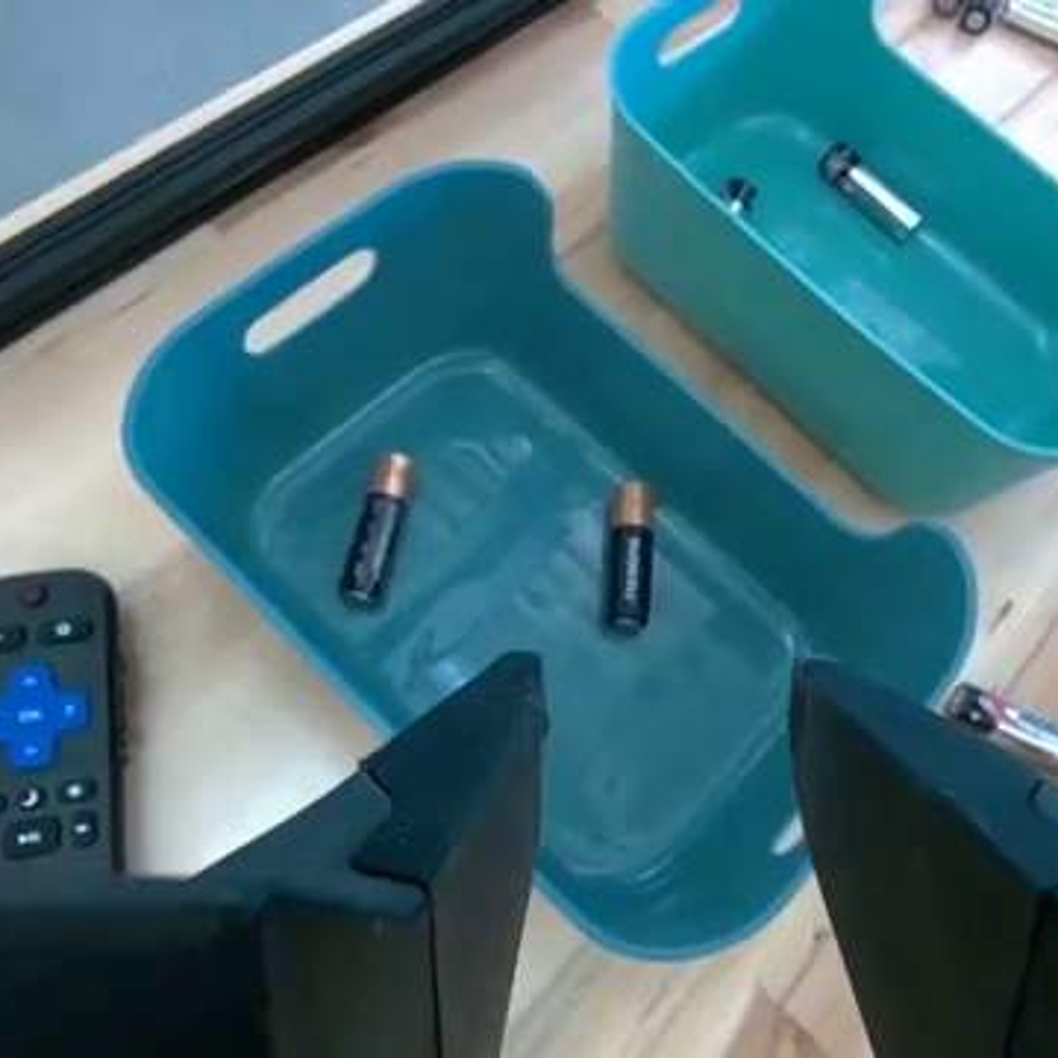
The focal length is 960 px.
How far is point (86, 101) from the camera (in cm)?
138.2
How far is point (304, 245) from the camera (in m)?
0.26
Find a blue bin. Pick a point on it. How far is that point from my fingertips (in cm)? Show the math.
Where the fingertips would meet: at (675, 707), depth ≈ 11.0 cm
Blue bin: at (465, 368), depth ≈ 33.4 cm
Ahead = object depth − fingertip depth = 33.4 − 11.0 = 22.4 cm
Right of the fingertips ≈ -5.3 cm
Down from the fingertips ≈ -7.9 cm
Distance = √(ahead² + right² + down²) = √(22.4² + (-5.3)² + (-7.9)²) = 24.3 cm
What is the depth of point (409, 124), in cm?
37.9
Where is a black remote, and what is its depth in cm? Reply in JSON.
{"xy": [39, 665], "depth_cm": 25.9}
